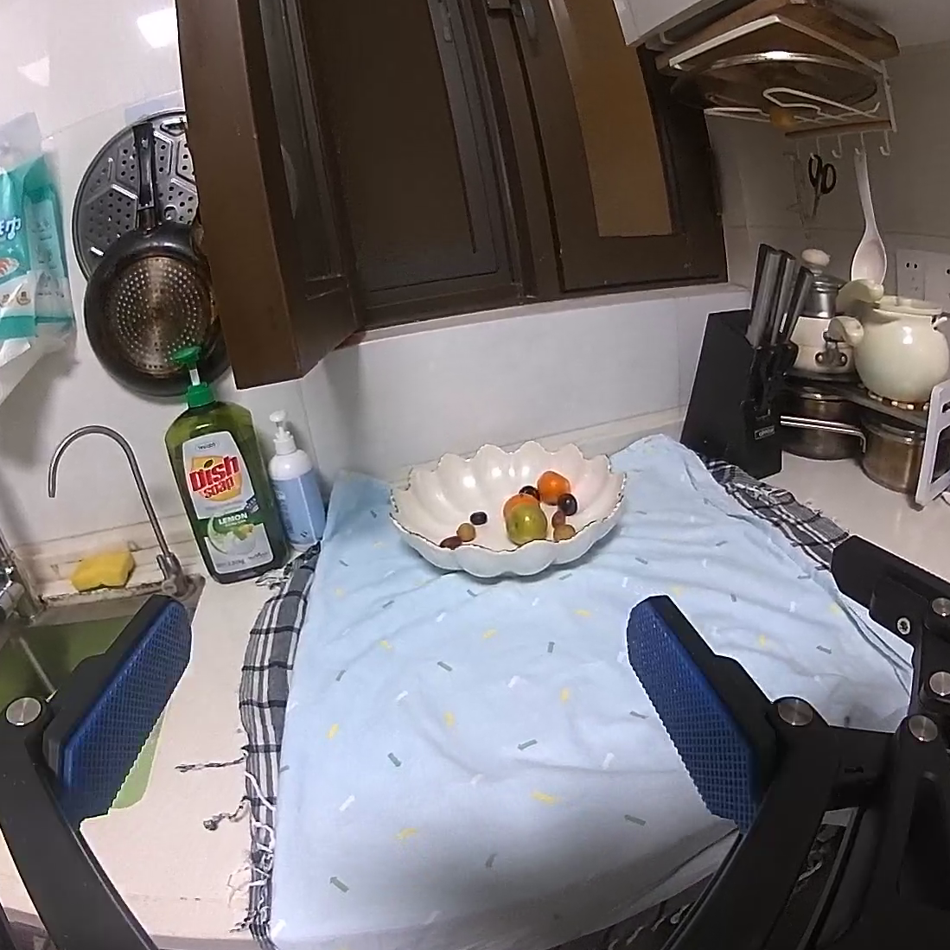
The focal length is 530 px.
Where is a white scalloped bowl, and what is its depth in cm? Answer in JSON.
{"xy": [446, 494], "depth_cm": 72.2}
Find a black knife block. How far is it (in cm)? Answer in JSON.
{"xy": [734, 416], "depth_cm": 64.5}
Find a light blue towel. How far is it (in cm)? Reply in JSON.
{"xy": [484, 798], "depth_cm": 30.4}
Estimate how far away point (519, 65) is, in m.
0.661
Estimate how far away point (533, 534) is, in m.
0.591
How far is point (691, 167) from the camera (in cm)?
75.0
